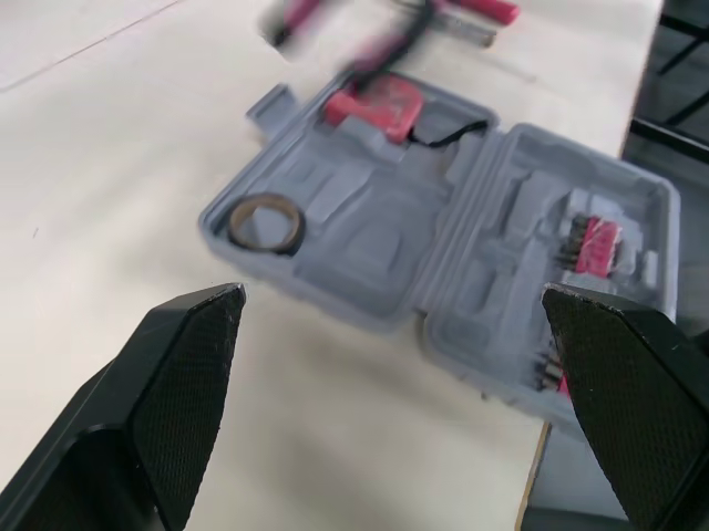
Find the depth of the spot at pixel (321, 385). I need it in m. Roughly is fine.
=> 0.20
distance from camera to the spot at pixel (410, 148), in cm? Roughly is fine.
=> 30
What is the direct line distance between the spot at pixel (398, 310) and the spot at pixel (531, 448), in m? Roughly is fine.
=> 0.09
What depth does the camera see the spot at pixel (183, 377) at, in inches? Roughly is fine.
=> 3
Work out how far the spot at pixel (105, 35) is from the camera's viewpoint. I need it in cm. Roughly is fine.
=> 34
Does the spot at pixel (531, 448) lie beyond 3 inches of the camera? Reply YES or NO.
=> YES
